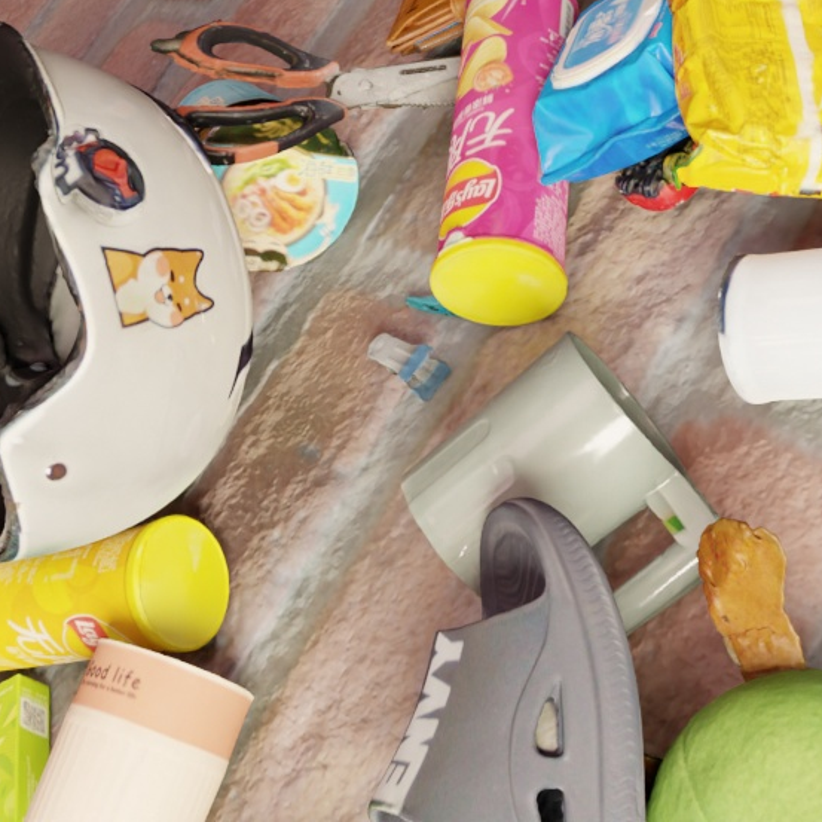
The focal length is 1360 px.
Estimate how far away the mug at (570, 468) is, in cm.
60.9
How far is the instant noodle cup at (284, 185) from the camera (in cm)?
88.0
